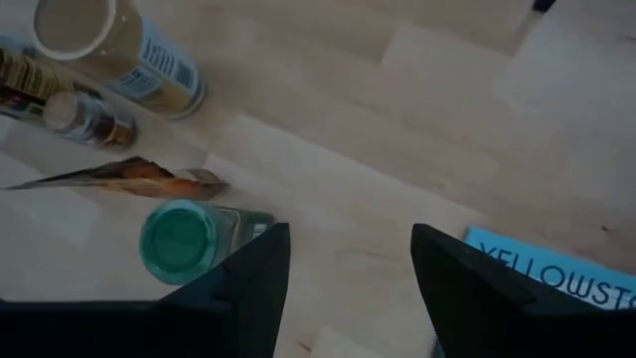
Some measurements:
**Question:** If a divider were set up midway between the blue book located at <556, 278> and the green jar located at <184, 239>, which compartment would the green jar located at <184, 239> end up in, from the camera's view: right or left?
**Answer:** left

**Question:** Which side of the blue book located at <556, 278>, left or right from the camera's view, is nearer to the green jar located at <184, 239> for a hand to reach in?
**Answer:** left

